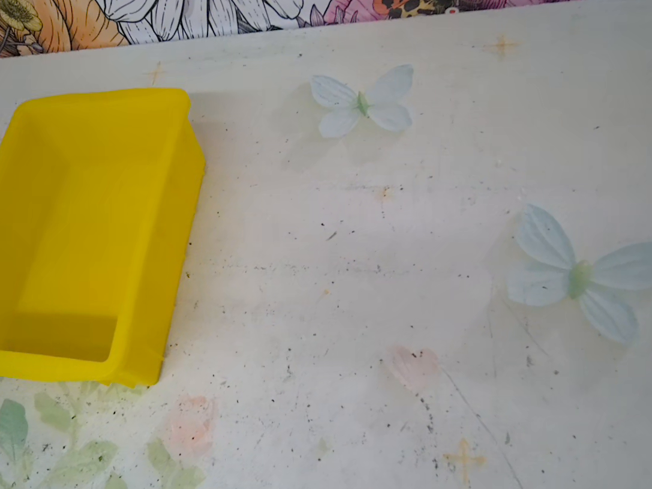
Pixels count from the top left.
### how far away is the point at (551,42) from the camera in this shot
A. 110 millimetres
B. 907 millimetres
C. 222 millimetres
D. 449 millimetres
D

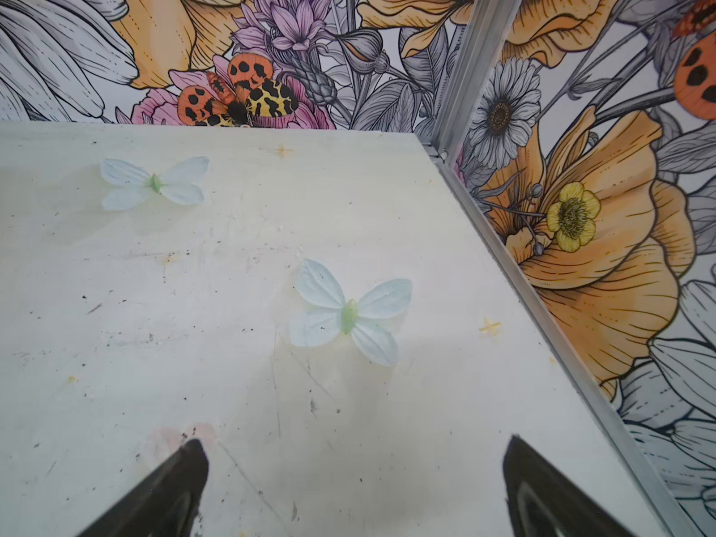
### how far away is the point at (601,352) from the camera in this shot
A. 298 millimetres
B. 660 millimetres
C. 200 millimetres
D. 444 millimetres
A

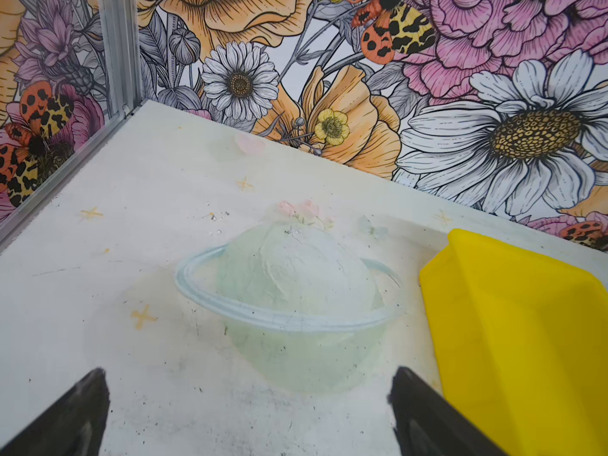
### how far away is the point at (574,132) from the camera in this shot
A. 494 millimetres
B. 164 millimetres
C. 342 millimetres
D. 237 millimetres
A

